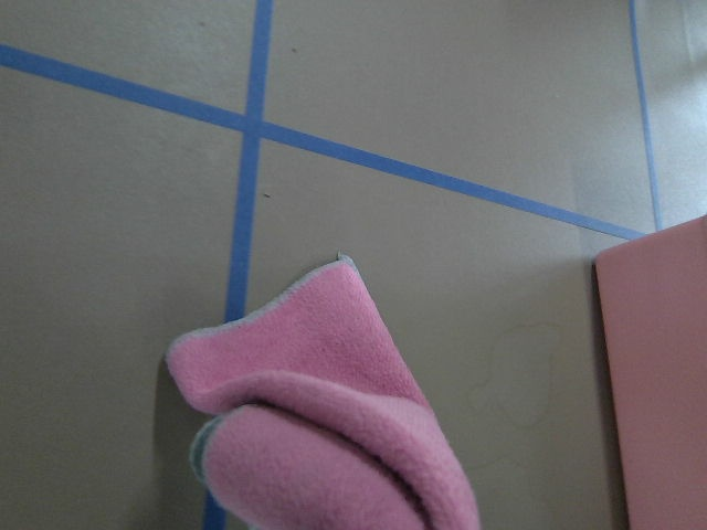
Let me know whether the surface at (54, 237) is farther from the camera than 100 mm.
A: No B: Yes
B
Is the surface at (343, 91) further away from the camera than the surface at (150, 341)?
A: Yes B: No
A
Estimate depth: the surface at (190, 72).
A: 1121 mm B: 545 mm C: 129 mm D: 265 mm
D
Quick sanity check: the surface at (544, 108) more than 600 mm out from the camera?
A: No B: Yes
A
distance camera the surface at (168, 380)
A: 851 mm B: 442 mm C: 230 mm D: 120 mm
C
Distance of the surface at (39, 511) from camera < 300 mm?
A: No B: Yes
B
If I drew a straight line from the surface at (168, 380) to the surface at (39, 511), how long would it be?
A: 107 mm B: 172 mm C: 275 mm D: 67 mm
D
